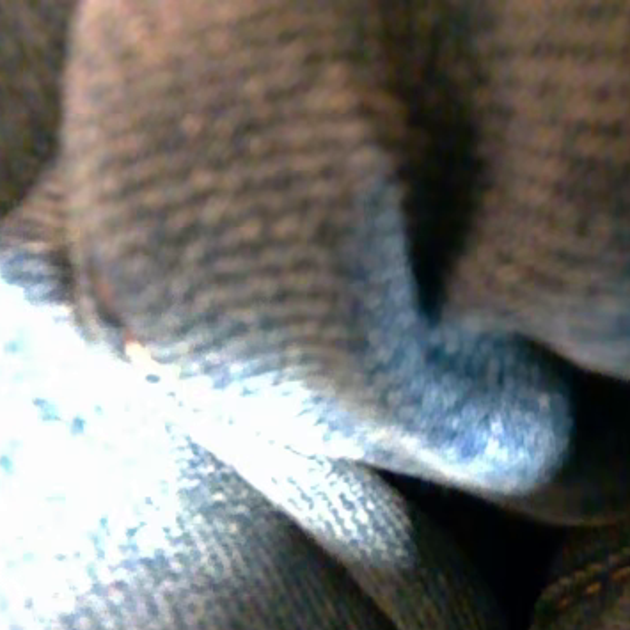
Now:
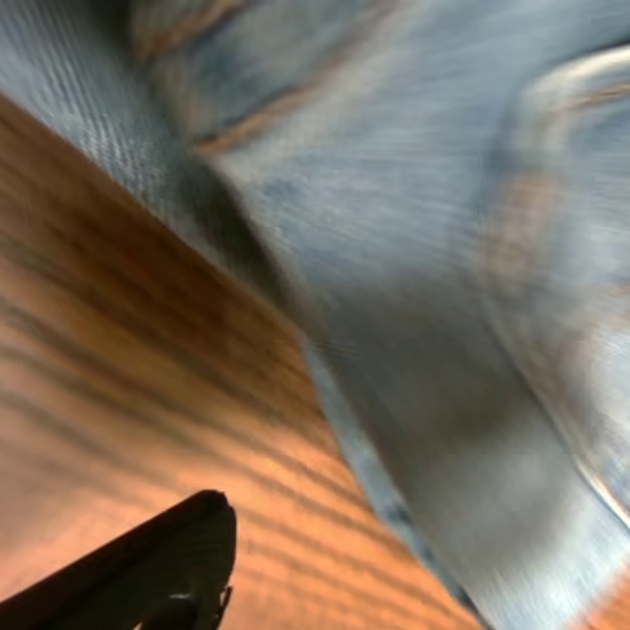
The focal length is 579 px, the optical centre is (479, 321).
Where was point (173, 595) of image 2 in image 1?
on the gripper
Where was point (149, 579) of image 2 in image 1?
on the gripper
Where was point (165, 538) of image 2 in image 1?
on the gripper
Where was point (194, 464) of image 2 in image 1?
out of view
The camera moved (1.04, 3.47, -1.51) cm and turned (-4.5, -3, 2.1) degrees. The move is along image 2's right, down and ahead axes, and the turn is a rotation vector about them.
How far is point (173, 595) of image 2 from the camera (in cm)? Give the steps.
In image 1: it moves with the camera, so can't triangulate
Depth ≈ 7.8 cm
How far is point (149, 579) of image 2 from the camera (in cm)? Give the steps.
In image 1: it moves with the camera, so can't triangulate
Depth ≈ 7.2 cm
